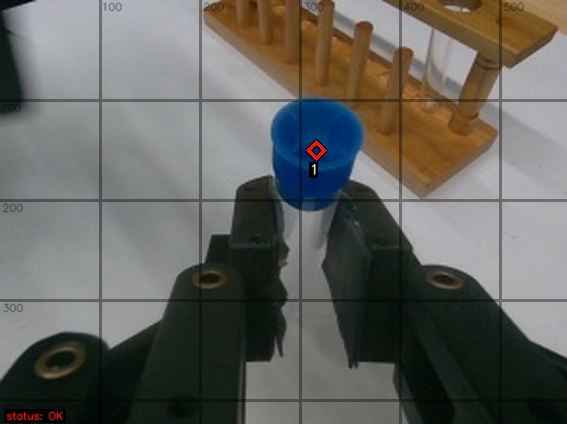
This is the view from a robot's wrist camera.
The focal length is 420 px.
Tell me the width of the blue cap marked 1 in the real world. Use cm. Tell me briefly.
Probably around 1.2 cm.

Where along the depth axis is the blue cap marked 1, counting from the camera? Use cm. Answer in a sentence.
It's 6.9 cm away.

